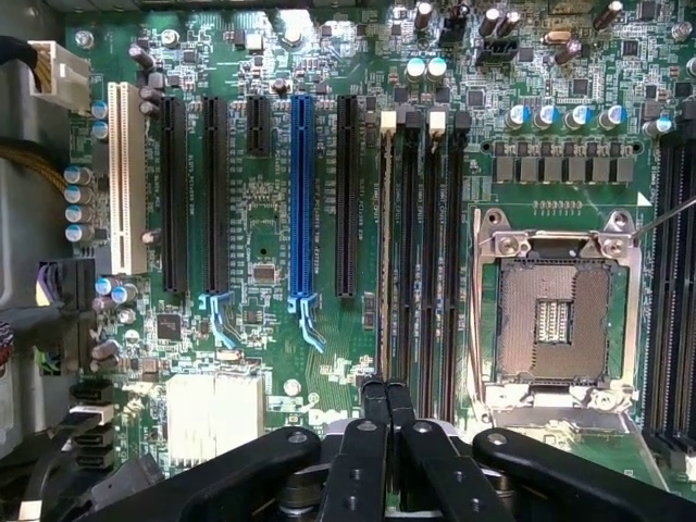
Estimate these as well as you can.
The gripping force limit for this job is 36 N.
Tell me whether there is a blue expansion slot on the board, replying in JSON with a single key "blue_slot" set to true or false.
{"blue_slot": true}
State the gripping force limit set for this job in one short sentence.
The gripping force limit is 36 N.
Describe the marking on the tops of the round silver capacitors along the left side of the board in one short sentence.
Their silver tops are each marked with a blue patch.
Work out how far the empty processor socket at <552, 322> is from the camera's viewpoint.
around 19.6 cm
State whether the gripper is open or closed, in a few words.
The gripper is closed.
